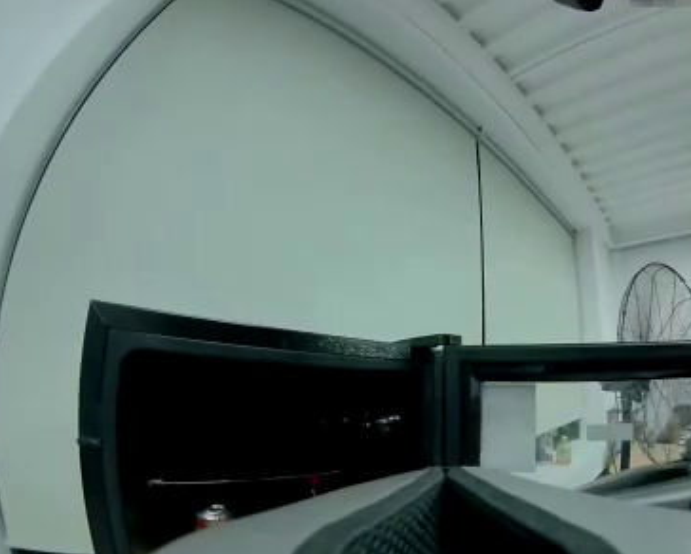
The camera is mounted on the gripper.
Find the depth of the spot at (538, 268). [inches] That's 77.1 inches.
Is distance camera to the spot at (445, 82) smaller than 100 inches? Yes.
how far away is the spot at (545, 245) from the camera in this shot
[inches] Maybe 84.9 inches.
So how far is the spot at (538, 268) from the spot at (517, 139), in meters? Close to 1.063 meters.
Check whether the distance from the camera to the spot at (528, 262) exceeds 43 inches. Yes.
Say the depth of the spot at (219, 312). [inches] Looks like 33.2 inches.
